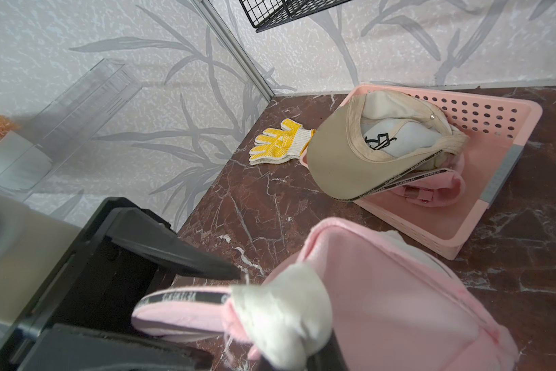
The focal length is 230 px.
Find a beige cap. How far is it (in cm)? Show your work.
Position in the image: (350, 169)
Edge pixels: (308, 167), (443, 112)
Apparent size = √((443 − 308)² + (167 − 112)²) = 146 px
Physical size ≈ 23.6 cm
Depth = focal length × physical size / apparent size = 230 × 23.6 / 146 = 37.2 cm
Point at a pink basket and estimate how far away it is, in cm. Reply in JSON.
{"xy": [497, 121], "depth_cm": 33.2}
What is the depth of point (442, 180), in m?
0.321
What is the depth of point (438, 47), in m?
0.450
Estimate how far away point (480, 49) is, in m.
0.412
